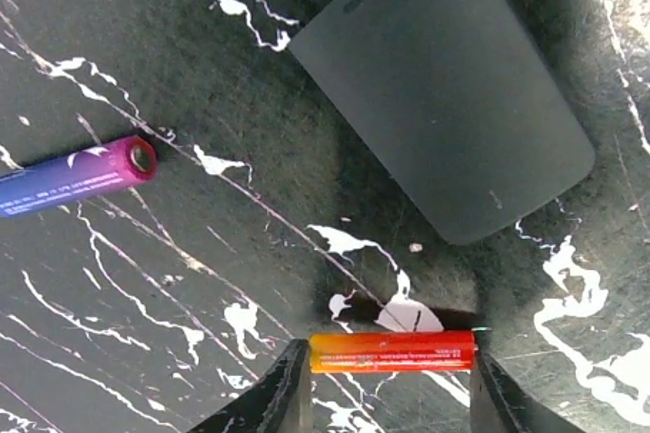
Looking at this photo, what's the depth of the purple battery at (x=116, y=165)?

12.2 cm

how far away is the orange-red battery at (x=447, y=350) from the camera in this shot

14.7 cm

For alignment with the purple battery at (x=116, y=165), what lateral step should the arm take?

6.3 cm to the left

Relative to my gripper, is the orange-red battery at (x=447, y=350) on the left or the right?

Right

